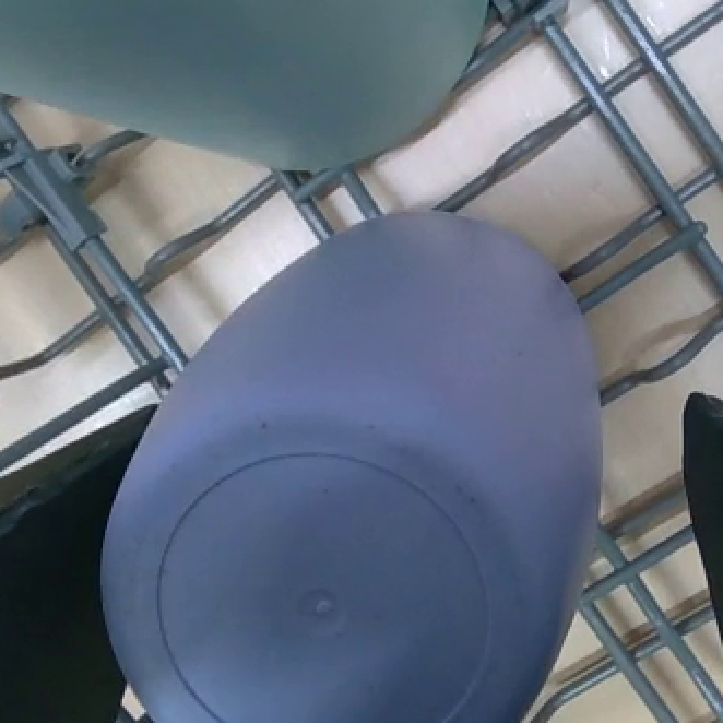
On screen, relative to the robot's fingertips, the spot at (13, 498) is lower.
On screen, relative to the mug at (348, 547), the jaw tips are higher.
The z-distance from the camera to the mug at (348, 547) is 0.090 metres.
